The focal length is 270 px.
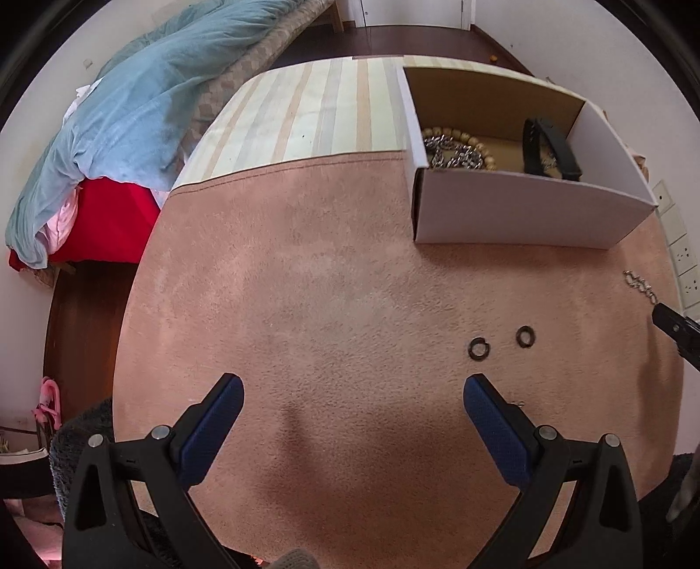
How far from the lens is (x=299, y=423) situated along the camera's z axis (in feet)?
0.482

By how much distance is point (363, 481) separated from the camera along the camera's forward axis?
13.1cm

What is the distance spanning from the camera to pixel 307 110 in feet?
0.786

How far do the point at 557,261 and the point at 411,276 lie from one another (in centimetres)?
11.3

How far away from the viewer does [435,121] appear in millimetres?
185

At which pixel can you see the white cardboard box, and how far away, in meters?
(516, 215), 0.127 meters

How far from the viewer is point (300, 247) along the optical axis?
183mm

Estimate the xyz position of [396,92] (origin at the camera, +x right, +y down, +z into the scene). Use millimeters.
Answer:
(48, -221, 226)

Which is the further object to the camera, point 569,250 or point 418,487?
point 569,250

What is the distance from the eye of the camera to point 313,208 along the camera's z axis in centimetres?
19.3

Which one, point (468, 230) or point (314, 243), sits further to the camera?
point (314, 243)

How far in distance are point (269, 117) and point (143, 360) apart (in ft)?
0.927

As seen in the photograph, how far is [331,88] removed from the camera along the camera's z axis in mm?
250

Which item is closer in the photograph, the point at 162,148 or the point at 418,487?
the point at 418,487

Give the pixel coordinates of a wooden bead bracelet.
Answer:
[455, 137]

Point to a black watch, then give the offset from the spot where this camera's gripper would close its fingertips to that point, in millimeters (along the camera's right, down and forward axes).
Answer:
[550,149], offset (139, -138, -3)

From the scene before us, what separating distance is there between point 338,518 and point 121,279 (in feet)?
3.783

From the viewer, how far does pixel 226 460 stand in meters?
0.143

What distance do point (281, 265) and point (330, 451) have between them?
0.125 metres

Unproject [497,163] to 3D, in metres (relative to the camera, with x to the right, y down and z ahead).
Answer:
(0.123, -0.113, 0.182)
